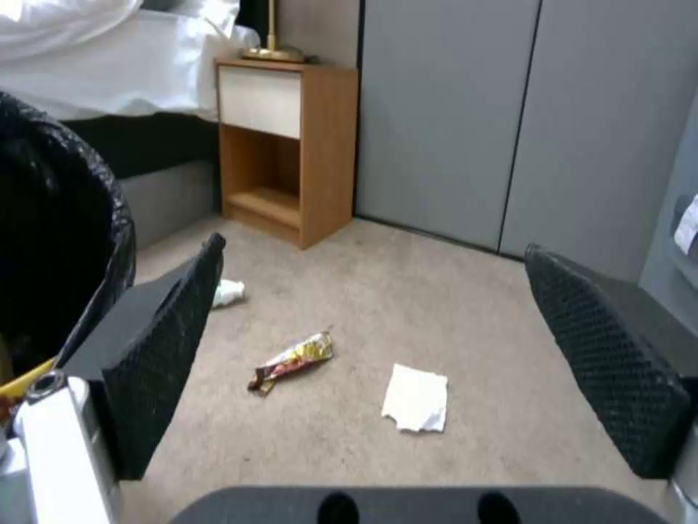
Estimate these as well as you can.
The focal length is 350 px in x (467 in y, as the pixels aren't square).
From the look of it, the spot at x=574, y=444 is 0.59 m from the camera.
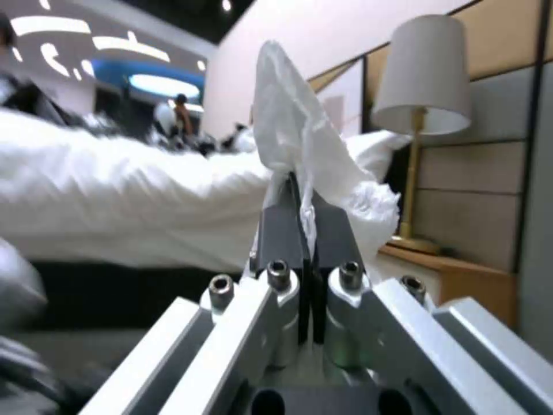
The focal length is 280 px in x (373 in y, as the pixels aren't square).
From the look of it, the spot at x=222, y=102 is 3.56 m from the camera.
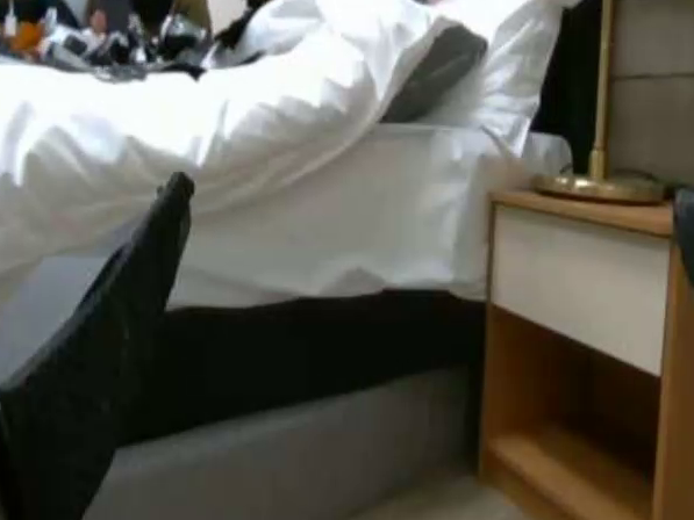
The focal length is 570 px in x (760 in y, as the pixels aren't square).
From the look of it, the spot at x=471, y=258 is 1.00 m from the camera.
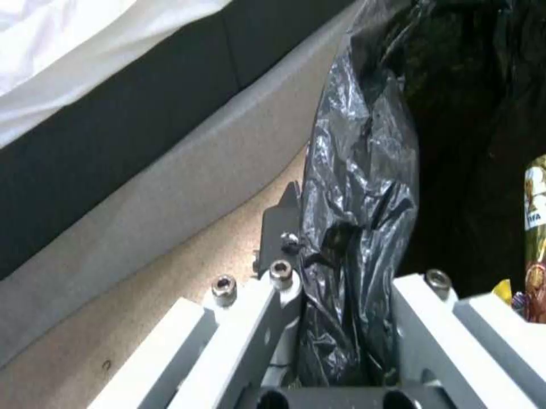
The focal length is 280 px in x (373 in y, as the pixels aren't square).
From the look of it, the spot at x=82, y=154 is 0.40 m from the camera.
